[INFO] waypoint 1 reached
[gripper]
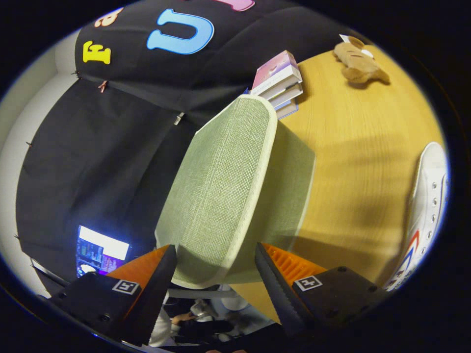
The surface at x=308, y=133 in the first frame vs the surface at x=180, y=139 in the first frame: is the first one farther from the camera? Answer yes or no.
no
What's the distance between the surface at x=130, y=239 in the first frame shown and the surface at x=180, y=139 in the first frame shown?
around 858 millimeters
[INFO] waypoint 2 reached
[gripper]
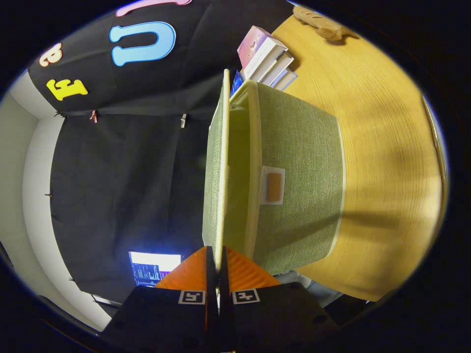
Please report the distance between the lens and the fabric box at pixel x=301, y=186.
around 168 millimeters
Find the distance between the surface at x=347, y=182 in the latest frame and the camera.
around 208 millimeters
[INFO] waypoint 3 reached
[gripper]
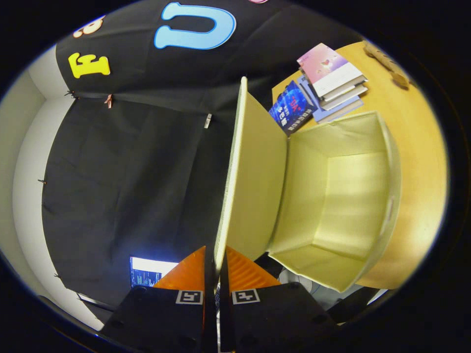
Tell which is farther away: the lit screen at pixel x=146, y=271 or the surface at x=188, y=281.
the lit screen at pixel x=146, y=271
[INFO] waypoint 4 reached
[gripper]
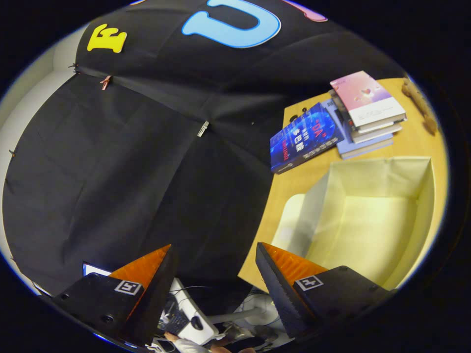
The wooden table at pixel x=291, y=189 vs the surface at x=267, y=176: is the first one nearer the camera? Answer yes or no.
yes
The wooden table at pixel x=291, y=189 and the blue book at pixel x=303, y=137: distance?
around 197 millimeters
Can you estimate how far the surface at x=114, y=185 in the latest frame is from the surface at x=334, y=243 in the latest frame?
around 880 millimeters
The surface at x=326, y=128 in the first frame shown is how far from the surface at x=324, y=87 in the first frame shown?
around 158 millimeters
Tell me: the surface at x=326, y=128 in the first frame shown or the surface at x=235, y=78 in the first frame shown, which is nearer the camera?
the surface at x=326, y=128 in the first frame shown
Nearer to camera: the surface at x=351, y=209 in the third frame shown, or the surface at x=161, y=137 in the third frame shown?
the surface at x=351, y=209 in the third frame shown
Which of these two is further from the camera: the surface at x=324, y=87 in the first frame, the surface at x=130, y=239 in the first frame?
the surface at x=130, y=239 in the first frame
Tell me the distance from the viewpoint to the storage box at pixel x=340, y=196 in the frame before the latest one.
around 328 millimeters
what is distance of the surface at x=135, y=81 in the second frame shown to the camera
around 624 millimeters
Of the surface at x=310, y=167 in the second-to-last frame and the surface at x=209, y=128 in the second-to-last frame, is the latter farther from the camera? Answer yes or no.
yes
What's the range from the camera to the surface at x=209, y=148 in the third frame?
around 994 millimeters
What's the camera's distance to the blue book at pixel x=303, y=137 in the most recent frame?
around 478 millimeters
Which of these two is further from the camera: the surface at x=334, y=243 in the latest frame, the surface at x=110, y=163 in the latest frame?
the surface at x=110, y=163 in the latest frame
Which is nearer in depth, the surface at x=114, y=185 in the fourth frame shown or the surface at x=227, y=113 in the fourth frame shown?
the surface at x=114, y=185 in the fourth frame shown
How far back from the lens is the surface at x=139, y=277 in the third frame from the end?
around 675 millimeters
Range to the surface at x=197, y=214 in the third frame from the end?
around 999 millimeters
